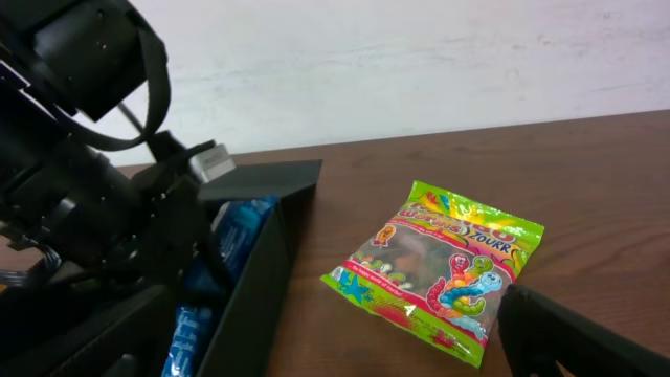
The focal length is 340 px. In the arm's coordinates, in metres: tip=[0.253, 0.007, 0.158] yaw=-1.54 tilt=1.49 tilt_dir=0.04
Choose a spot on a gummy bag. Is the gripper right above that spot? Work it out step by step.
Gummy bag: pixel (429, 273)
Where the gripper would land: below the image
Offset right in the image ≈ 0.063 m
Offset up in the image ≈ 0.151 m
Image right, in the arm's axes = (cos(yaw), sin(yaw)) = (cos(-1.54), sin(-1.54)) = (0.031, -1.000)
Image up, in the arm's axes = (-sin(yaw), cos(yaw)) = (1.000, 0.031)
Move = offset right × image right + offset up × image up = 0.063 × (0.031, -1.000) + 0.151 × (1.000, 0.031) = (0.153, -0.058) m
New position = tip + move = (0.253, 0.007) + (0.153, -0.058) = (0.406, -0.051) m
Distance to move = √(0.153² + (-0.058)²) = 0.164 m
Lined up (within 0.02 m)? 0.164 ≥ 0.02, so no
